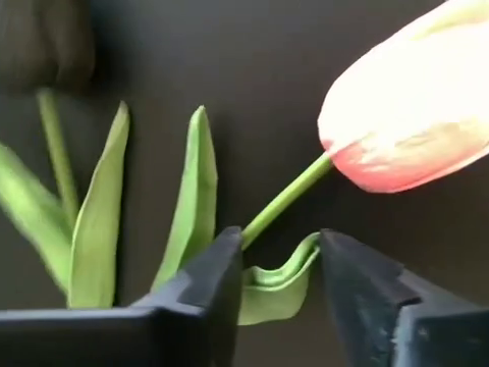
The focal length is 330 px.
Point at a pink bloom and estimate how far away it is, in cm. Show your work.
Pixel: (429, 102)
Opposite edges: (389, 37), (472, 162)
Size in the image = sqrt((472 - 389)^2 + (162 - 37)^2) = 150 px
Actual size ≈ 3.6 cm
Depth = focal length * actual size / size in the image = 330 * 3.6 / 150 = 7.9 cm
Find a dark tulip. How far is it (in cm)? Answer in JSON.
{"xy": [23, 37], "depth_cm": 9.7}
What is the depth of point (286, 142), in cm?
10.6
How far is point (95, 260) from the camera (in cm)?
12.1
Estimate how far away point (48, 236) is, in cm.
12.1
